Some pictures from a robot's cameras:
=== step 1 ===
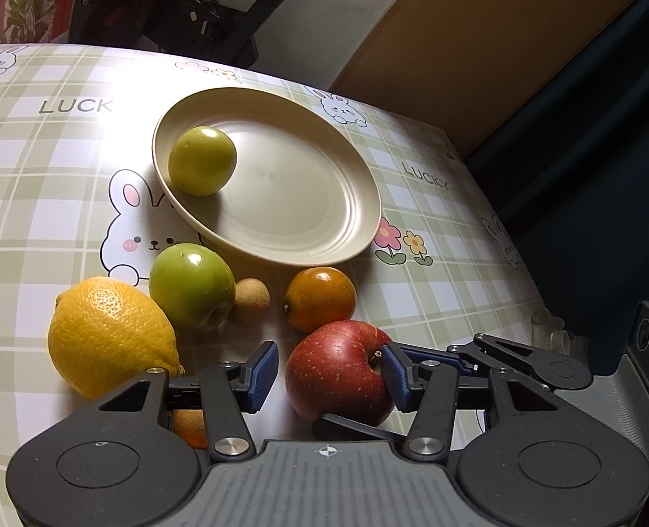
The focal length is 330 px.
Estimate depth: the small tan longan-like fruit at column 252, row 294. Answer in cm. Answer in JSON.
{"result_cm": 18}
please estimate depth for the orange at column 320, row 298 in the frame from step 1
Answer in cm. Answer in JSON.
{"result_cm": 19}
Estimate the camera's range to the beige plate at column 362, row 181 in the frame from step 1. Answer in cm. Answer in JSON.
{"result_cm": 30}
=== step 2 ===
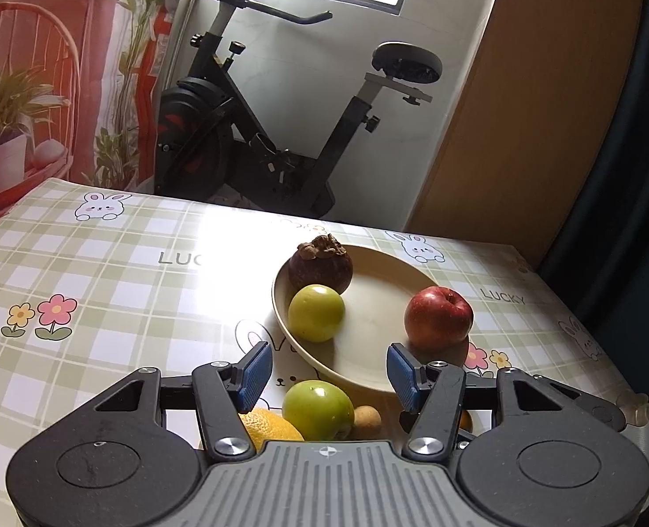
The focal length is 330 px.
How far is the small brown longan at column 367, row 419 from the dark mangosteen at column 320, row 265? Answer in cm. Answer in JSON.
{"result_cm": 14}
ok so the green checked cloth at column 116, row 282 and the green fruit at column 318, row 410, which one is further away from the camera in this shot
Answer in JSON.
{"result": "green checked cloth"}
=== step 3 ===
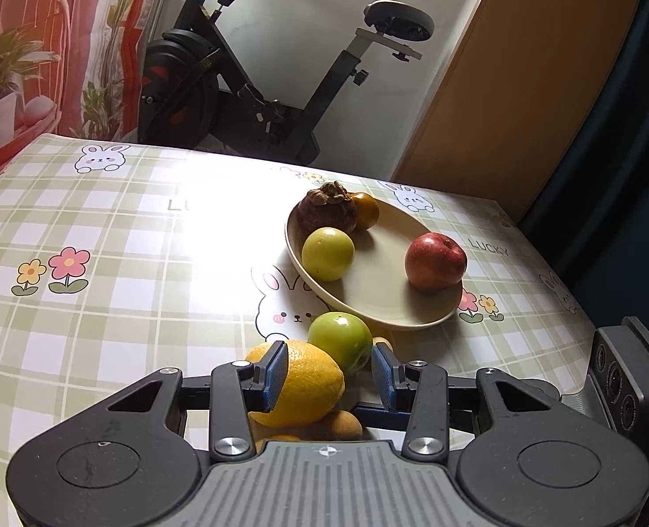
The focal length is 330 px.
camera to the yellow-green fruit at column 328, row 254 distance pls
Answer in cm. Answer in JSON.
{"result_cm": 28}
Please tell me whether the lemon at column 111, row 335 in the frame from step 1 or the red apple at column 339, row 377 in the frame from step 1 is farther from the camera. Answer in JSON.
{"result": "red apple"}
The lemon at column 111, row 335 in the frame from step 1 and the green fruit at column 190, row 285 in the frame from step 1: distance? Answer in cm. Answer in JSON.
{"result_cm": 5}
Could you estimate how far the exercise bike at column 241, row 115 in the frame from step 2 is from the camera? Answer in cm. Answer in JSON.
{"result_cm": 99}
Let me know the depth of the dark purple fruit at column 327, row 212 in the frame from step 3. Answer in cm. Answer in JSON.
{"result_cm": 31}
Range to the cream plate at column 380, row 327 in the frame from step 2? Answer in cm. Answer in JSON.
{"result_cm": 31}
